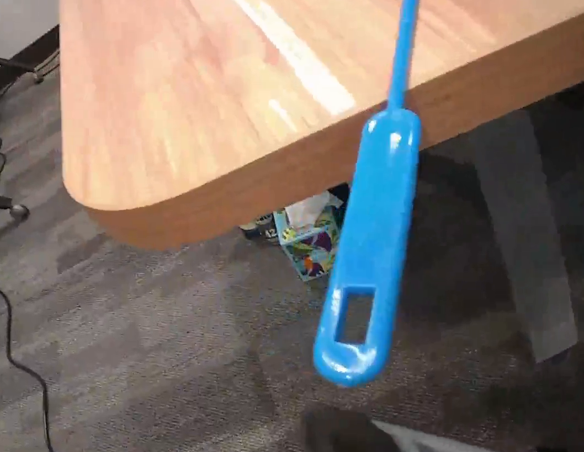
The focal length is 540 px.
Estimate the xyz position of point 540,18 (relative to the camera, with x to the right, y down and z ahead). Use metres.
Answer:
(0.103, -0.084, 0.235)

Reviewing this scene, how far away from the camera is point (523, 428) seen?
83.7 cm

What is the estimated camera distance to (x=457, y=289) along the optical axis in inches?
40.51

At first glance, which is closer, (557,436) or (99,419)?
(557,436)

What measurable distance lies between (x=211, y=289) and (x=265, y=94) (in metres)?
0.992

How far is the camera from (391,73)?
24.8 cm

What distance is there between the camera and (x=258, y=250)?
1.266 m

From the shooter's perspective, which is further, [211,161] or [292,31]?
[292,31]

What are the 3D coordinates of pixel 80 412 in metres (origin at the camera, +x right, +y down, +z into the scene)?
(-0.458, 0.425, 1.128)

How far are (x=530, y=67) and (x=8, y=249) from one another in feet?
5.870

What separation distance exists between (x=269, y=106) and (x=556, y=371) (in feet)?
2.588

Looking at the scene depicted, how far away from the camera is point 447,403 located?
902mm

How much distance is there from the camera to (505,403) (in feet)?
2.856

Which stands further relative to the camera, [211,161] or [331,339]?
[211,161]

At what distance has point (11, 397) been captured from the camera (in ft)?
4.036

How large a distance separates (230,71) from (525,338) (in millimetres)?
796

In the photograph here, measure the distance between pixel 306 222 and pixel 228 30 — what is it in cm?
76.2

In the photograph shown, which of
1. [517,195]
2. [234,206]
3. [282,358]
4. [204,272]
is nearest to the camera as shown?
[234,206]

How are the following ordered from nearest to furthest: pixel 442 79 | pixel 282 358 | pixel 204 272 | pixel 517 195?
pixel 442 79
pixel 517 195
pixel 282 358
pixel 204 272

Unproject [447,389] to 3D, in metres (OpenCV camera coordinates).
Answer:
(0.259, 0.262, 0.915)

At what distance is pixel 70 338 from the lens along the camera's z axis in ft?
4.246

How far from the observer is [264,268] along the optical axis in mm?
1222

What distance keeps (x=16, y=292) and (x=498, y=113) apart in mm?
1570
